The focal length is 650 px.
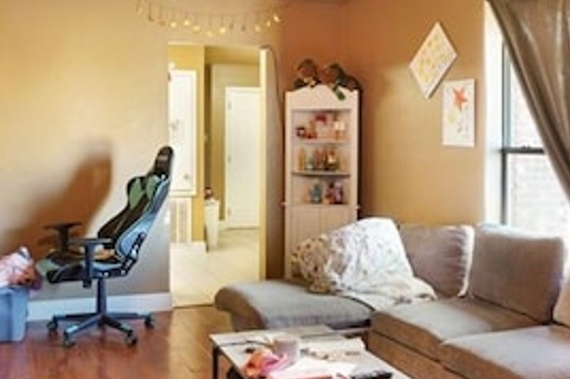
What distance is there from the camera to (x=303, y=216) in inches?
202

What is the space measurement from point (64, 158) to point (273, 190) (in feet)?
5.53

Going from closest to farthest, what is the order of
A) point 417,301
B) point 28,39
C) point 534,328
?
point 534,328, point 417,301, point 28,39

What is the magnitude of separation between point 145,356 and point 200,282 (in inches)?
77.8

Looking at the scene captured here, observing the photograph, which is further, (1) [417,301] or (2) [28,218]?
(2) [28,218]

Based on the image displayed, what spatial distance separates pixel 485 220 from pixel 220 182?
15.9 ft

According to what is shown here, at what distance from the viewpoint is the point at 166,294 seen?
16.4 ft

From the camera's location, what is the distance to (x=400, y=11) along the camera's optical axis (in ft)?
15.2

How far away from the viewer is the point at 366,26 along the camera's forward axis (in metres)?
5.10

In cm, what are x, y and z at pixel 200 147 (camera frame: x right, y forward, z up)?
(-101, 762, 51)

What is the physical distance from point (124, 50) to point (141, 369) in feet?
7.72

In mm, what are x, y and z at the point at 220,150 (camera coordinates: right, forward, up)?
(-843, 8178, 516)

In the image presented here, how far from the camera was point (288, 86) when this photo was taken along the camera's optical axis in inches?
211

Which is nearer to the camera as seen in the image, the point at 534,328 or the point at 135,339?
the point at 534,328

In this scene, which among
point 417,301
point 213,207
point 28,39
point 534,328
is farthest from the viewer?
point 213,207

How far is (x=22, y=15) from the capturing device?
14.6 feet

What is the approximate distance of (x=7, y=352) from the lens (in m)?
3.96

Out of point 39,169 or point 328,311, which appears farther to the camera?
point 39,169

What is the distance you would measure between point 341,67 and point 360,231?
1901 mm

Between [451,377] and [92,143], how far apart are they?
120 inches

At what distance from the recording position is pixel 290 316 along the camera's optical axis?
3.41m

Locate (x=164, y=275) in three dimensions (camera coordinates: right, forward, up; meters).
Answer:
(-0.94, 4.98, -0.65)

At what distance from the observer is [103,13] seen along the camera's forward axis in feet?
15.3
